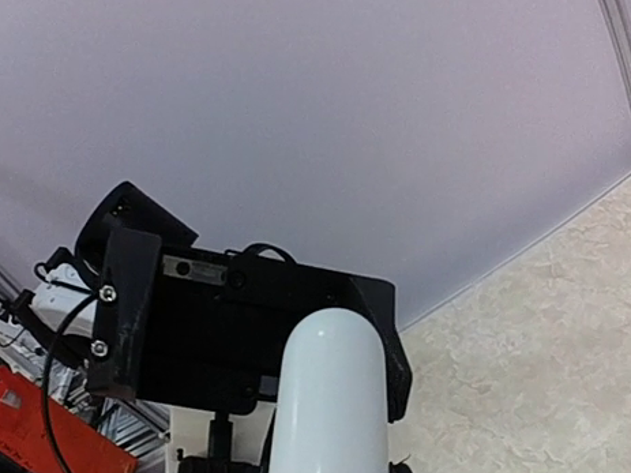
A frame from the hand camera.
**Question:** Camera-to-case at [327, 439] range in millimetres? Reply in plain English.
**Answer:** The camera is separated from the case at [327, 439] by 80 millimetres.

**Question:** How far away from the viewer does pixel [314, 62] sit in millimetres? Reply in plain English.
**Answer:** Pixel [314, 62] appears at a camera distance of 561 millimetres.

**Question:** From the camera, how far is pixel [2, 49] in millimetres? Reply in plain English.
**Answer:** Relative to the camera, pixel [2, 49] sits at a depth of 481 millimetres.

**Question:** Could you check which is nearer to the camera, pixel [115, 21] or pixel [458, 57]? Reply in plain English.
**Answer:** Looking at pixel [115, 21] and pixel [458, 57], what sits nearer the lens is pixel [115, 21].

